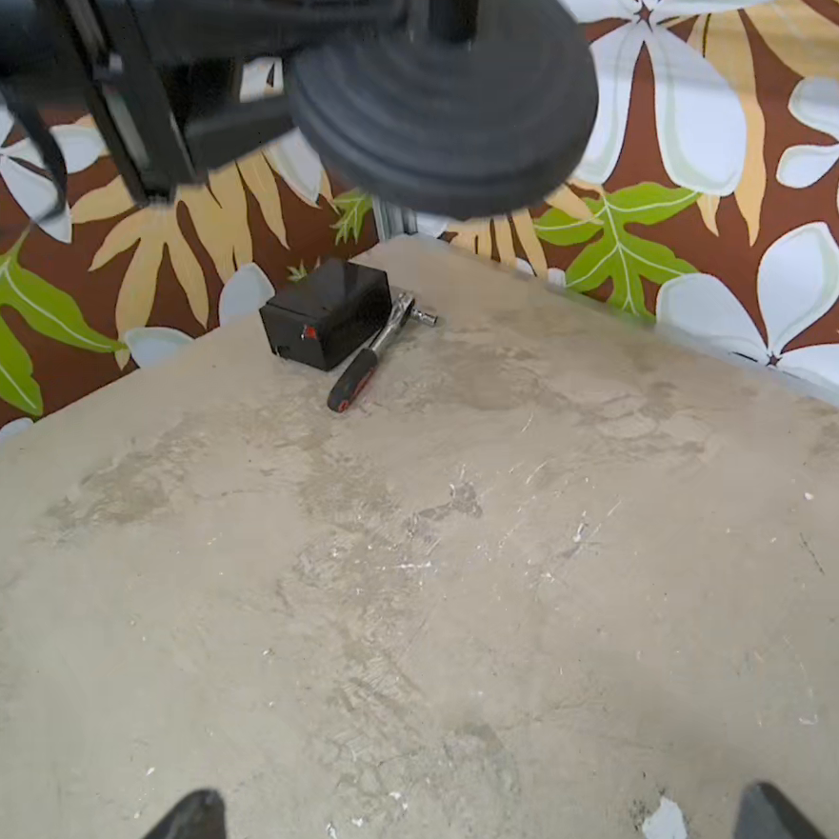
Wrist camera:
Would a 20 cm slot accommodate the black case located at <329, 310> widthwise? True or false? True.
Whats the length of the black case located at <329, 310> 11.7 cm.
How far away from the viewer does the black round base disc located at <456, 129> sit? 20.5 cm.
